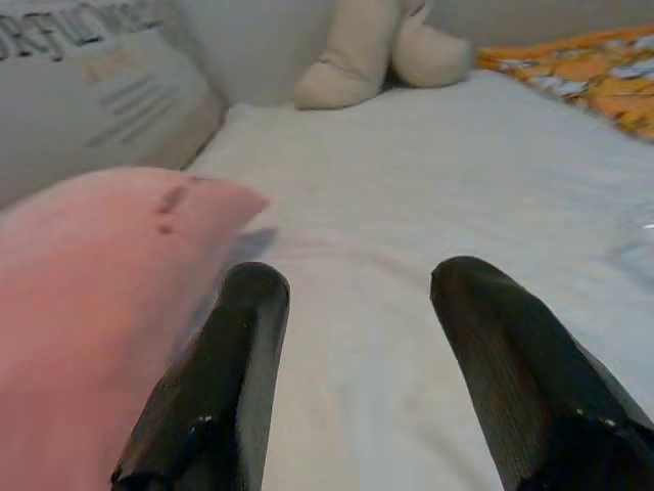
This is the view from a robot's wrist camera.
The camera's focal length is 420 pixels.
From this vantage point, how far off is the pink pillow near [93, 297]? 0.284 metres
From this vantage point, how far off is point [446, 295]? 0.100 metres
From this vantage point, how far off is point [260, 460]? 0.072 metres
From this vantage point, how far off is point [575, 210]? 0.468 metres
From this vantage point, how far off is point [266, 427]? 0.076 metres
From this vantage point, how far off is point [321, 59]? 1.053 metres
